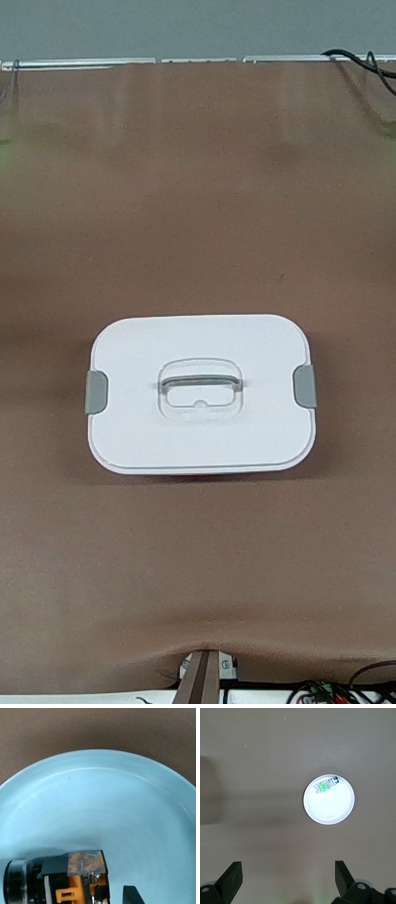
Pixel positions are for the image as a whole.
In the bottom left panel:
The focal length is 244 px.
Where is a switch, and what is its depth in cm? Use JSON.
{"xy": [64, 883], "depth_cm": 14.8}
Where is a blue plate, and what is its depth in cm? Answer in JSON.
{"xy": [115, 798], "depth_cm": 16.5}
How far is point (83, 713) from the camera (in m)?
0.161
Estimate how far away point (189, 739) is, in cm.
16.2
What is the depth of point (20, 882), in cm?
15.3
